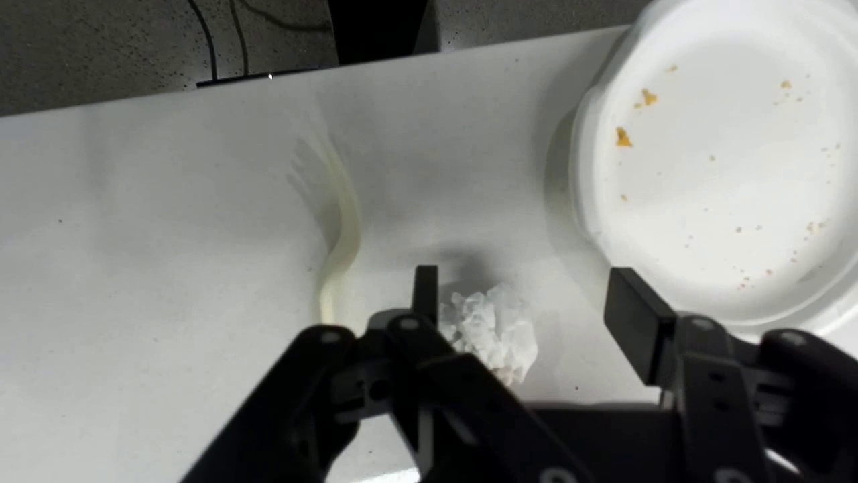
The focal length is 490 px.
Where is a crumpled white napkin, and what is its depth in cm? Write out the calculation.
Position in the image: (500, 333)
Edges: (451, 295), (536, 356)
Size in pixels = √((536 − 451)² + (356 − 295)²) = 105 px
True size ≈ 3.8 cm
Distance = focal length × true size / size in pixels = 490 × 3.8 / 105 = 17.7 cm
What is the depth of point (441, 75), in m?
0.187
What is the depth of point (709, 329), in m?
0.120
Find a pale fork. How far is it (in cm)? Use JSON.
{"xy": [348, 231], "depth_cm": 18.3}
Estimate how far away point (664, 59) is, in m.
0.195
